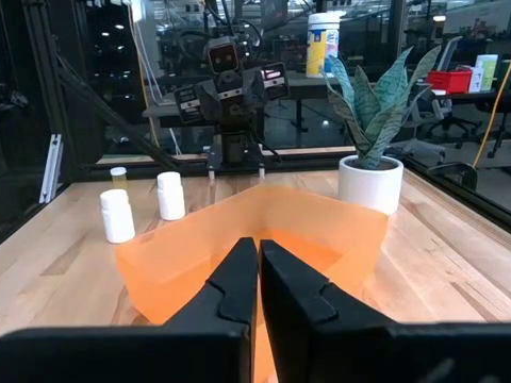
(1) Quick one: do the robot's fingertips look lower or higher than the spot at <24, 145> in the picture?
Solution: lower
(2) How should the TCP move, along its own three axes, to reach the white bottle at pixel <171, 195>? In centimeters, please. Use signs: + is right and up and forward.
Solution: (-9.8, -13.9, 40.7)
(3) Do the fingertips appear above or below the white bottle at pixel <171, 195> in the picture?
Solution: below
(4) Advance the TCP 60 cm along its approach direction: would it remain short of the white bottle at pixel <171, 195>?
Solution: no
